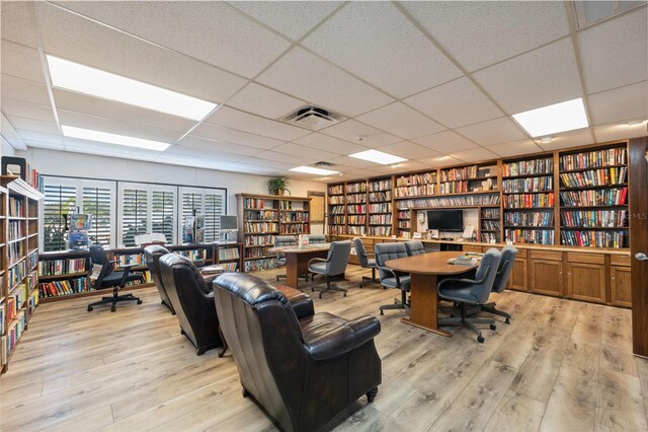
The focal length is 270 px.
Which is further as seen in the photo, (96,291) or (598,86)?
(96,291)

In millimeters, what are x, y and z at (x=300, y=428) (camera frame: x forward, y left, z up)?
(1507, 132, -1174)

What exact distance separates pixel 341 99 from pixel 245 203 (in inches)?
182

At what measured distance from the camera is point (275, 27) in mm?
1670

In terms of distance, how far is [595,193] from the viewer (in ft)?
14.5

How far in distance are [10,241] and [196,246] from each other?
3167mm

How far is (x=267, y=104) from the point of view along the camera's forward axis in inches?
110

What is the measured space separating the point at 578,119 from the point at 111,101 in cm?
510

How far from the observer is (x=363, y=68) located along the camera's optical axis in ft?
6.94

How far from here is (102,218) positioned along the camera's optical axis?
16.5 ft

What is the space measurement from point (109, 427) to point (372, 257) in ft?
19.2

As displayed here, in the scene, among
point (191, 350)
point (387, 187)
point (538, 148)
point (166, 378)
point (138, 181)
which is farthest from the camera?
point (387, 187)

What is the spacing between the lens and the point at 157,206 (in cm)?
564

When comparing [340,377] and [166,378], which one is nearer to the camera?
[340,377]

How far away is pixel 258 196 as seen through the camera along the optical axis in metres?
6.84

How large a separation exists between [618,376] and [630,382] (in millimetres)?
86

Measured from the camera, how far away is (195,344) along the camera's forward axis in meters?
2.70

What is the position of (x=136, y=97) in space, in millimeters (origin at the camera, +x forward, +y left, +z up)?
(2625, 1811, 1137)

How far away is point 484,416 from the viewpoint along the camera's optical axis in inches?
71.3

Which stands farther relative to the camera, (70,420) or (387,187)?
(387,187)

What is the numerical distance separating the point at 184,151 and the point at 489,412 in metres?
5.10

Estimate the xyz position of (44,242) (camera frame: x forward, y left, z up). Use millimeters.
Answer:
(4488, 4616, -442)

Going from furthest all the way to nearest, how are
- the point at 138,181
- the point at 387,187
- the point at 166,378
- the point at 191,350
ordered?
the point at 387,187 → the point at 138,181 → the point at 191,350 → the point at 166,378
